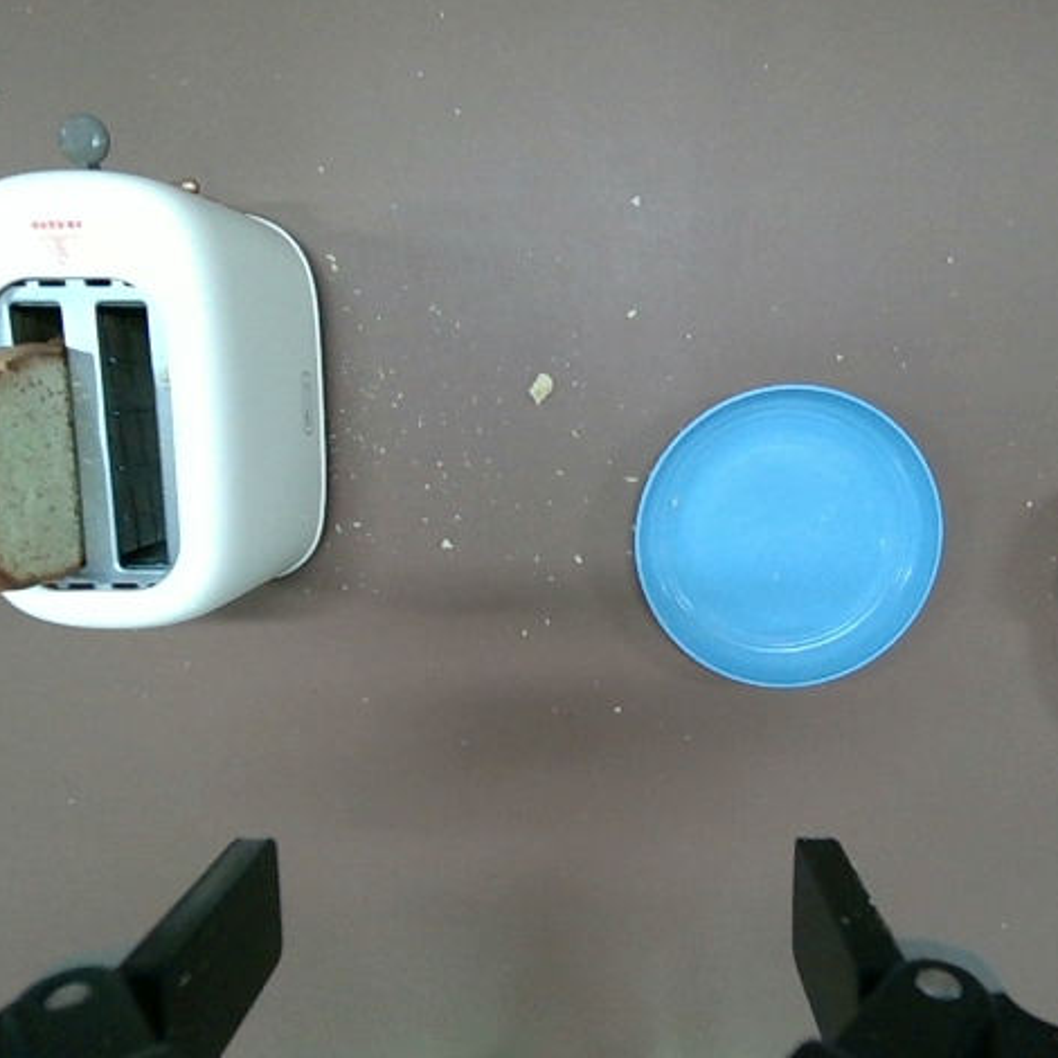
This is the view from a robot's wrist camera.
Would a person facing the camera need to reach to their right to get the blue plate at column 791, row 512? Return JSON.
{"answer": "no"}
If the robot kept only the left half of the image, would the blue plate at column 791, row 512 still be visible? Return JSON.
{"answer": "no"}
